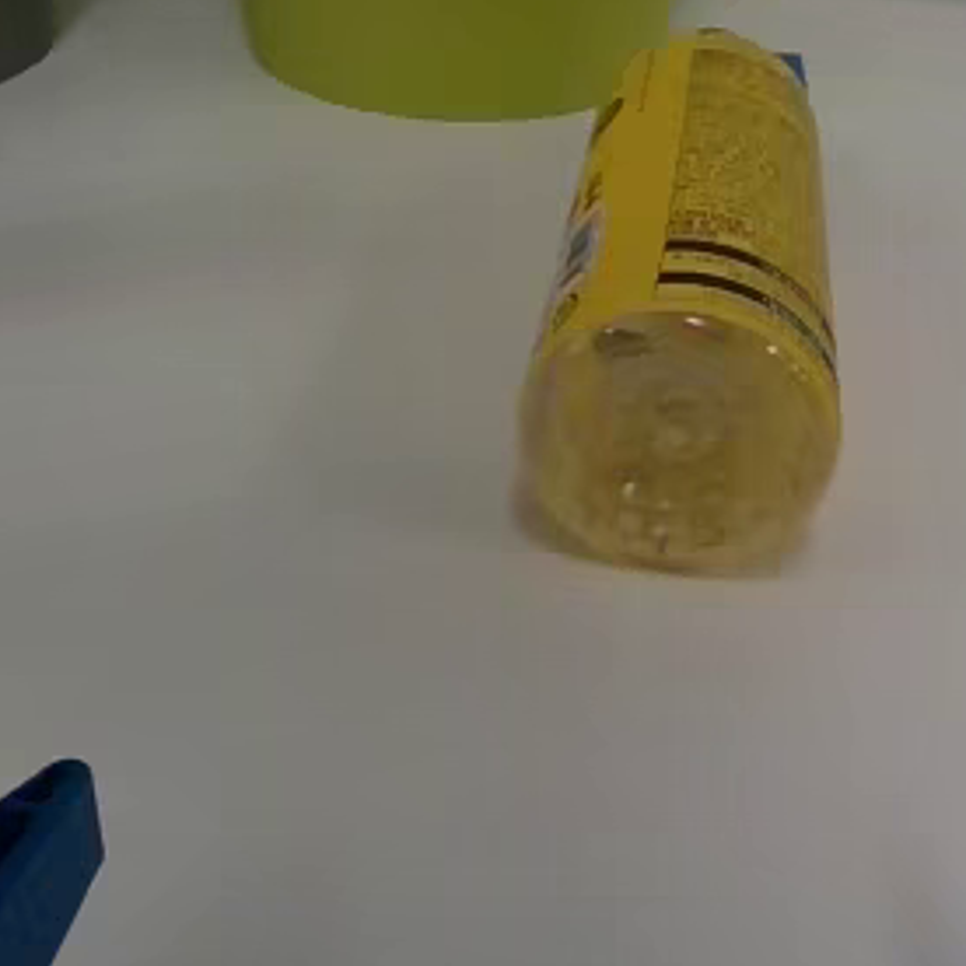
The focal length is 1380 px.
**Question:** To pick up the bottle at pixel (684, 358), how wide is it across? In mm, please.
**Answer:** 56 mm

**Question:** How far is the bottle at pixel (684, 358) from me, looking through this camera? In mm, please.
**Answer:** 256 mm

